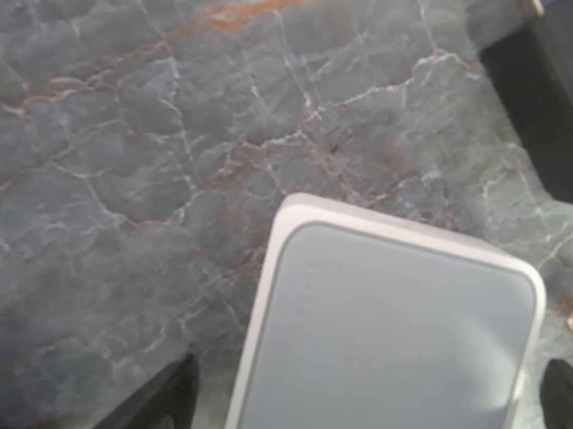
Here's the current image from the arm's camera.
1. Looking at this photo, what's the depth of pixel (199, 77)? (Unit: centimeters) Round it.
10 centimeters from the camera.
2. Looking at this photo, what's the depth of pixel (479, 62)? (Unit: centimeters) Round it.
9 centimeters from the camera.
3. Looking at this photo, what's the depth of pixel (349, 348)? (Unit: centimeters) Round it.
8 centimeters from the camera.
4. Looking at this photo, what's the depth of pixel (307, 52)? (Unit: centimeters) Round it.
9 centimeters from the camera.
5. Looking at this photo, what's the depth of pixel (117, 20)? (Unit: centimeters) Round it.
10 centimeters from the camera.
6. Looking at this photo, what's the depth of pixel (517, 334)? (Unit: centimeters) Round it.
8 centimeters from the camera.
